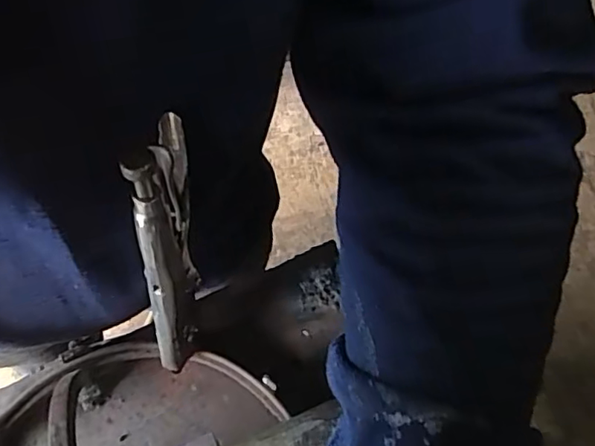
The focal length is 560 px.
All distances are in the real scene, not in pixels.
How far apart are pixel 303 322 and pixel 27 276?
0.183 meters

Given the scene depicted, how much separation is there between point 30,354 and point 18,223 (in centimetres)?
49.5

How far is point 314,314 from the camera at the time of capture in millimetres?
383

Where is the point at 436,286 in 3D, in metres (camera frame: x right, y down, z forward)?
(0.054, 0.025, 0.220)

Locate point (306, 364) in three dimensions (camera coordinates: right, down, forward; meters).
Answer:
(0.006, 0.094, 0.372)

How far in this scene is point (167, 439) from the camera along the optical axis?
1.156 feet

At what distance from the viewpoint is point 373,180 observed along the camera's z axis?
0.250 m

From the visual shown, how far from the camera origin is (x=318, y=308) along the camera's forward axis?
38.3 centimetres

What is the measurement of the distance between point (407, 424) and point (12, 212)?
0.171 meters

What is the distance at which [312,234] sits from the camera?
1283 mm

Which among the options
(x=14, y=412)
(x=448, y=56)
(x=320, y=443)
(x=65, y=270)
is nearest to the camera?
(x=448, y=56)

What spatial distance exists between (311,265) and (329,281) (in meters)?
0.016

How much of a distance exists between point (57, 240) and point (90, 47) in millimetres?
96

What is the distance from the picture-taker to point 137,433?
0.354 meters

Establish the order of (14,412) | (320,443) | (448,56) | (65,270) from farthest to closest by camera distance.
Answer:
(14,412), (320,443), (65,270), (448,56)

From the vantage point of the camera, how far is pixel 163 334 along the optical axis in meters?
0.298

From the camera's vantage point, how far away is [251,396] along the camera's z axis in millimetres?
364

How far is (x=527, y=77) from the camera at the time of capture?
203 millimetres

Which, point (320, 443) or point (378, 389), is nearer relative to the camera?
point (378, 389)

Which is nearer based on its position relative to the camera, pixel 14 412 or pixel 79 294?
pixel 79 294

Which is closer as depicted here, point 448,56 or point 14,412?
point 448,56

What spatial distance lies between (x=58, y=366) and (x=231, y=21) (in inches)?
10.08

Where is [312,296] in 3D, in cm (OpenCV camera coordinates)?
(1.0, 5.0, 38.5)
